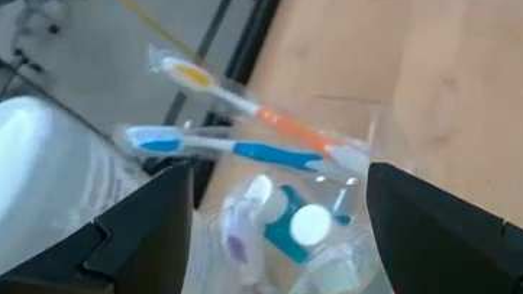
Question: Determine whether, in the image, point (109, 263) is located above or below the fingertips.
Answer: In the image, point (109, 263) is below the fingertips.

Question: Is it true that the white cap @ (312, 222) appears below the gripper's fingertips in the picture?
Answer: Yep.

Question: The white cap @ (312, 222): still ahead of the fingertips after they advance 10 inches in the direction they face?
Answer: Nope.

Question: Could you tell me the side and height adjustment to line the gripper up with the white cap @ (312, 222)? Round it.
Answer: Right by 1 inch, down by 3 inches.

